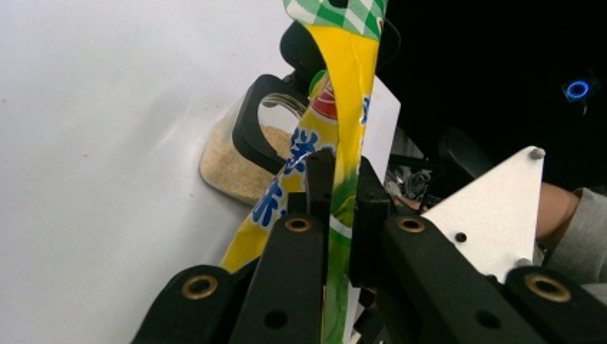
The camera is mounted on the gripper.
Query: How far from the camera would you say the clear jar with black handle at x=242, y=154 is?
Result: around 215 millimeters
